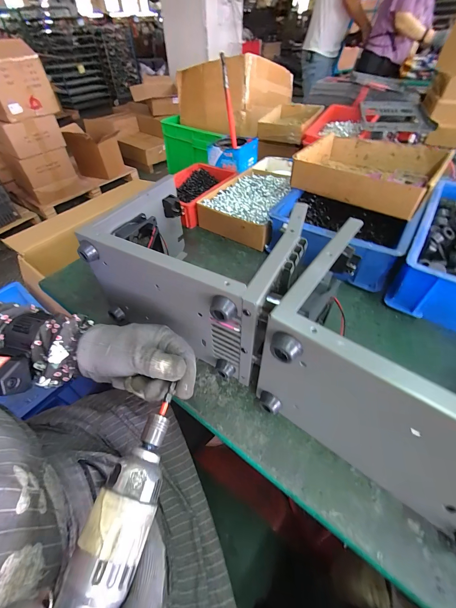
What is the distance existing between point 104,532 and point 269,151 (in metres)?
0.880

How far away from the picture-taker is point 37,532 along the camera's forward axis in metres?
0.195

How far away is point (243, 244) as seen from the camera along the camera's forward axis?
0.514 metres

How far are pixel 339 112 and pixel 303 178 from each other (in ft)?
1.521

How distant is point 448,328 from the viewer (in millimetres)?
387

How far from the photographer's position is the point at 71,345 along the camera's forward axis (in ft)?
0.876

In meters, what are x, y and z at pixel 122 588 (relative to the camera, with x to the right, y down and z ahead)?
(-0.063, 0.167, 0.164)

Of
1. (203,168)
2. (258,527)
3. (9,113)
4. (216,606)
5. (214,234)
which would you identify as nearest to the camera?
(216,606)

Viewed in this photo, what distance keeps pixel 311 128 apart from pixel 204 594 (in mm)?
916

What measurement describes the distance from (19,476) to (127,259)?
19.6 centimetres

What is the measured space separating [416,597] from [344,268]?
28.3 centimetres

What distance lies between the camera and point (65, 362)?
0.270m

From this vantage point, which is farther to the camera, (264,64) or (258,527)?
(264,64)

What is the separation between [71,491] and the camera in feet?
0.926

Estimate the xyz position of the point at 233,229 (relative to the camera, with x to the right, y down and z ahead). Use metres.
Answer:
(0.008, -0.146, 0.503)

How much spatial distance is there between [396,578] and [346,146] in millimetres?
640

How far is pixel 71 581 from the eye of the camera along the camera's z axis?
159 mm

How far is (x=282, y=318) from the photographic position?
205 mm

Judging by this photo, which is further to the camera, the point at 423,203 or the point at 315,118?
the point at 315,118

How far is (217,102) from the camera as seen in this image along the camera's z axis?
95.0 cm

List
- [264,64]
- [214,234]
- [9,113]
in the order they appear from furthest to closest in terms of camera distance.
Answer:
1. [9,113]
2. [264,64]
3. [214,234]

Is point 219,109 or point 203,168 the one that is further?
point 219,109

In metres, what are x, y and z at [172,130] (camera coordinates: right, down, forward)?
(-0.229, -0.708, 1.010)
